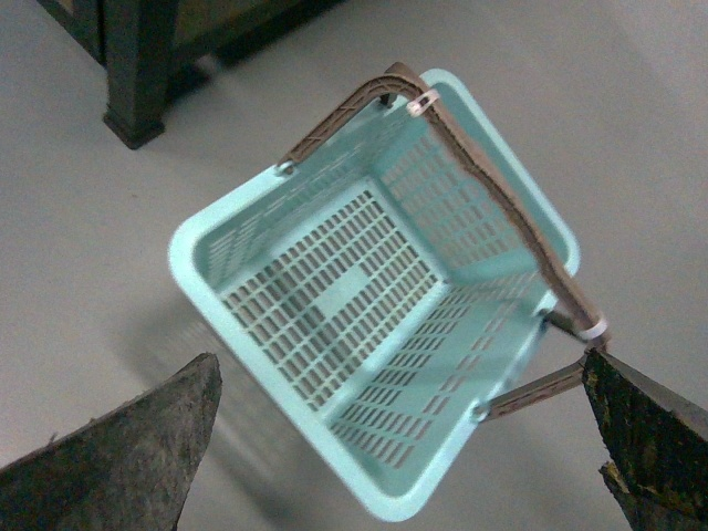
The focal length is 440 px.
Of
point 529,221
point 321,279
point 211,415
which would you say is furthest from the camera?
point 321,279

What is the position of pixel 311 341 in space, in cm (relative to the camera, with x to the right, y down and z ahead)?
(-5.3, 8.8, 55.2)

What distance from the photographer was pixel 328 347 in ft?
1.817

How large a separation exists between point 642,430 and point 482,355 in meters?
0.386

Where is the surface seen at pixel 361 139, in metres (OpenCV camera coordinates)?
(0.007, -0.132, 0.444)

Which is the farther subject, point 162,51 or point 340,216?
point 340,216

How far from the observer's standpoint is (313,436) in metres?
0.312

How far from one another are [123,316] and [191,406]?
45.6 cm

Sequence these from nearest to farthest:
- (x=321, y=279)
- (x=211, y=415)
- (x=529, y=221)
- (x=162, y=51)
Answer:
(x=211, y=415), (x=529, y=221), (x=162, y=51), (x=321, y=279)

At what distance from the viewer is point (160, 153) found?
1.754 feet

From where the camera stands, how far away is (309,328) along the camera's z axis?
0.552m

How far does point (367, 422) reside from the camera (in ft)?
1.572

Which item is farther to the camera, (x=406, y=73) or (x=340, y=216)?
(x=340, y=216)

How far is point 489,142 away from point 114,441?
51.7cm

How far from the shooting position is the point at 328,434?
31.8cm

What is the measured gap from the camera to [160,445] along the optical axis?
3.02 inches

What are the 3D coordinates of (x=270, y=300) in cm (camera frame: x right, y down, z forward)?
(-10.2, 3.6, 54.0)

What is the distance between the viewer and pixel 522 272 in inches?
21.77

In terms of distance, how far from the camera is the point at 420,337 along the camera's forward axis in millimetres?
581

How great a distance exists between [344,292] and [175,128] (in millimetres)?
296

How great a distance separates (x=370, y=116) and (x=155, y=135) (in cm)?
29.1

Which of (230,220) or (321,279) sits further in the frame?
(321,279)

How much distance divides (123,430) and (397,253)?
1.878ft
